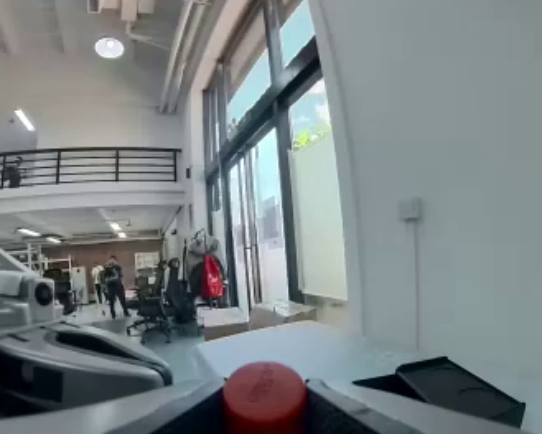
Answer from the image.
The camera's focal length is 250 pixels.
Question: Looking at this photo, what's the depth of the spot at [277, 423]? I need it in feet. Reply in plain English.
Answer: Around 0.2 feet.

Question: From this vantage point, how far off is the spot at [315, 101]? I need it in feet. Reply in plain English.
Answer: 6.9 feet.

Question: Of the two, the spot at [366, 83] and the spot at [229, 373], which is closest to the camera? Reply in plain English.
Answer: The spot at [229, 373] is closer to the camera.

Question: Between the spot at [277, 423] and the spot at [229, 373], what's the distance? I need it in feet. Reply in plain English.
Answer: 2.4 feet

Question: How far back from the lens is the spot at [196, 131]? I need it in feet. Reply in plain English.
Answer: Roughly 16.0 feet.

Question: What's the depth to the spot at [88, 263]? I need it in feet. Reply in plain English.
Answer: 16.8 feet.

